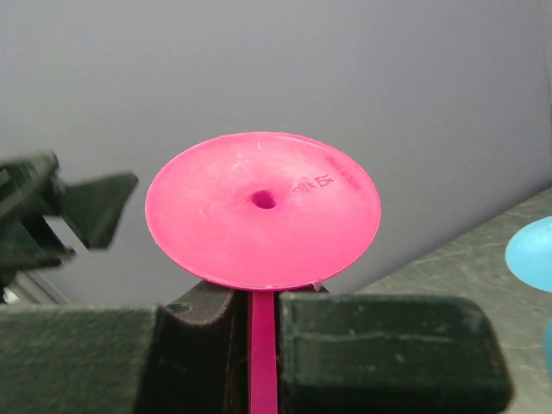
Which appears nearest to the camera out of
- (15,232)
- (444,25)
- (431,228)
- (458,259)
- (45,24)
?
(15,232)

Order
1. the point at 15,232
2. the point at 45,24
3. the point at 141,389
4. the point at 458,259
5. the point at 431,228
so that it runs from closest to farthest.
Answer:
the point at 141,389 → the point at 15,232 → the point at 45,24 → the point at 458,259 → the point at 431,228

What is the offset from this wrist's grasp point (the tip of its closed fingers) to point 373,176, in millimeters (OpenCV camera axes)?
(180, -71, 508)

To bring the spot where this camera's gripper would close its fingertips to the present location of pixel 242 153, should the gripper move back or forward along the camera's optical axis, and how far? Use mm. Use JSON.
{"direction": "back", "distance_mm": 20}

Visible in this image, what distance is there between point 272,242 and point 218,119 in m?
0.498

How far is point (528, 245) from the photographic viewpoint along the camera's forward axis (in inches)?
9.63

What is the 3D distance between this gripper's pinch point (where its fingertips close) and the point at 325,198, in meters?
0.045

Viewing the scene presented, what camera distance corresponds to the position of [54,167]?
0.695 feet

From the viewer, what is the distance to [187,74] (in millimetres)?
527

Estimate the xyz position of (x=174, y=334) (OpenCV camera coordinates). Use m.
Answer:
(-0.011, 0.014, 0.036)

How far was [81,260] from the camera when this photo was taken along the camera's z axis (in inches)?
23.62

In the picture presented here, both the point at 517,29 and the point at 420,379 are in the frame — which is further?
the point at 517,29

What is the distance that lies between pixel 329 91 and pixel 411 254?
402 millimetres

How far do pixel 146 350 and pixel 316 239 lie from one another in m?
0.072

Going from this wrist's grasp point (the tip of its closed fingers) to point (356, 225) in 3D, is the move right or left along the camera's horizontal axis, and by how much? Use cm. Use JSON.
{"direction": "right", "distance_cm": 2.6}

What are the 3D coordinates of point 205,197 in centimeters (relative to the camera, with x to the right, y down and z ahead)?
(-2.5, -0.2, 11.0)

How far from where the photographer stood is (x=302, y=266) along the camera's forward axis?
9.1 centimetres

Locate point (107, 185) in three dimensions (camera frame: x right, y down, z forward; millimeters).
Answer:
(-143, -16, 276)

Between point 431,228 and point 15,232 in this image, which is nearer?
point 15,232

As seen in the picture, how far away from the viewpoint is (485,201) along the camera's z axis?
0.740 meters

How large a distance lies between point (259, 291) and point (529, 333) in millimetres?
591

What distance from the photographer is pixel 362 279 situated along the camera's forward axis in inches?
29.06

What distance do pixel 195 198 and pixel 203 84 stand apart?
0.477 metres

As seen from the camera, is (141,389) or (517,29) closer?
(141,389)

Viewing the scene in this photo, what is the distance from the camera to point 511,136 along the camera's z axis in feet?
2.274

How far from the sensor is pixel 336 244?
98 millimetres

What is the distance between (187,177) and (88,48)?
0.498 meters
